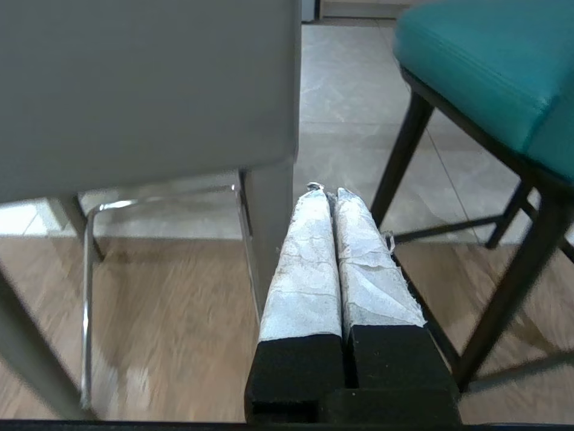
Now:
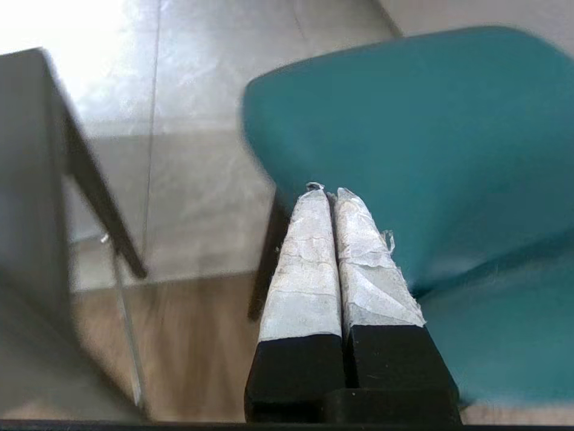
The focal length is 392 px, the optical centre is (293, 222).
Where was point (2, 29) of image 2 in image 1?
hidden
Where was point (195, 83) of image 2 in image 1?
[312, 96]
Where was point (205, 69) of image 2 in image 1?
[321, 86]
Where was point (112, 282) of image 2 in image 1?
[236, 235]
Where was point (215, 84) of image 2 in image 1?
[329, 97]
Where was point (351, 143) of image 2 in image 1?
[506, 28]
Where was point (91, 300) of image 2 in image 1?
[218, 246]
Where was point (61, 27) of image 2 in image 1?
hidden
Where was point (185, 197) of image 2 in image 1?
[301, 178]
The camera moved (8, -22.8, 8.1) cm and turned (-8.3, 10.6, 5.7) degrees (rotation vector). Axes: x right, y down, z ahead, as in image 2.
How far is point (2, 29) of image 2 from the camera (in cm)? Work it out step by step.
In image 1: hidden, so can't triangulate
Depth by eye ≈ 150.8 cm
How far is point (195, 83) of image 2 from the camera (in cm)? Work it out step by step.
In image 1: (312, 96)
Lens distortion: small
Without the rotation = (312, 96) rotated by (8.3, -10.6, -5.7) degrees = (221, 30)
Parallax in y = 30 − 83 = -53 px
Pixels from centre = 30 − 222 = -192 px
Depth = (focal length × move down − pixels from centre × move ahead) / parallax = (392 × (-22.8) − (-192) × 8.1) / (-53) = (-8937.6 − (-1555.2)) / (-53) = -7382.4 / (-53) = 139.3 cm
